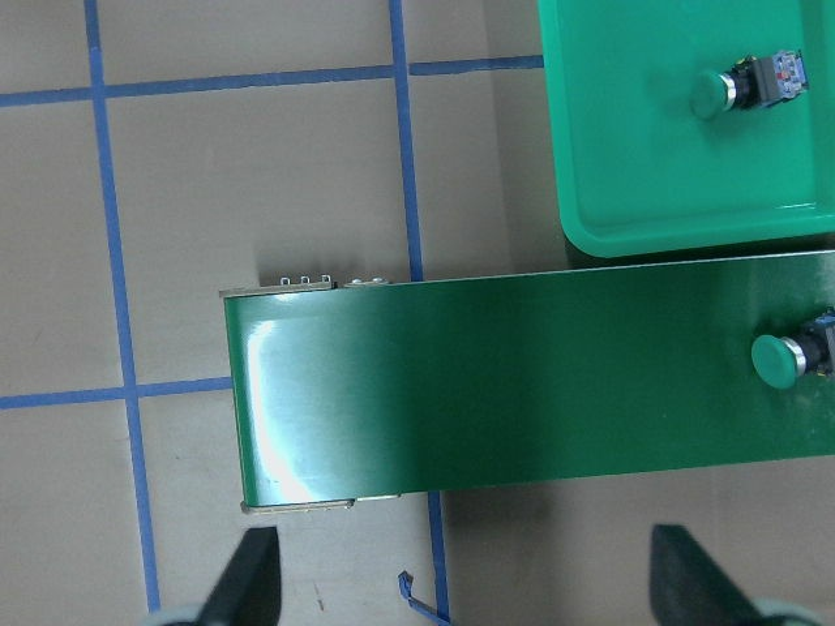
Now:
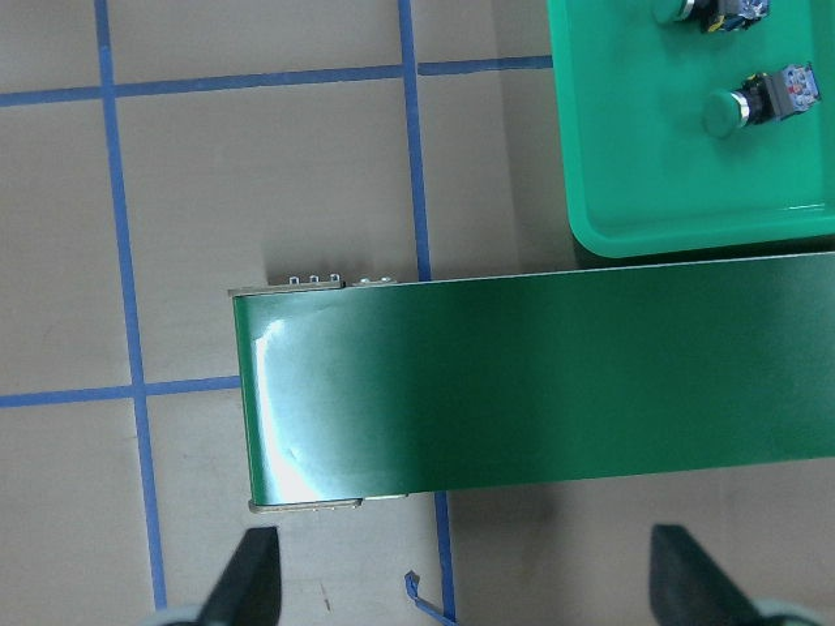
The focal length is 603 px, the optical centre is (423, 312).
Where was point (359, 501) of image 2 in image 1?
[351, 502]
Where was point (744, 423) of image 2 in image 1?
[735, 421]
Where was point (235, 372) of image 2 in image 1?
[227, 373]
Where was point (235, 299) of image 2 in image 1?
[226, 300]
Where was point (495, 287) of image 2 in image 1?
[486, 287]
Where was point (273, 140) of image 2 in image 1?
[264, 140]
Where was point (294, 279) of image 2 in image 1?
[285, 280]
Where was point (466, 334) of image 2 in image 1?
[457, 334]
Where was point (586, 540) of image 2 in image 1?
[579, 539]
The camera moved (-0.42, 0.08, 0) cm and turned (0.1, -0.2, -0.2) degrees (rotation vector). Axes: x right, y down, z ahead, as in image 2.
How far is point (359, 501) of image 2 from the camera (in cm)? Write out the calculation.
In image 1: (351, 502)
Lens distortion: small
Without the rotation = (351, 502) rotated by (-0.1, 0.2, 0.2) degrees = (352, 503)
Disparity in x = 352 - 359 = -7 px, too small to triangulate
Depth by eye ~ 43.6 cm
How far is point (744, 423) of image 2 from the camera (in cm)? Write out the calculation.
In image 1: (735, 421)
Lens distortion: small
Without the rotation = (735, 421) rotated by (-0.1, 0.2, 0.2) degrees = (737, 423)
Disparity in x = 737 - 744 = -7 px, too small to triangulate
Depth by eye ~ 43.4 cm
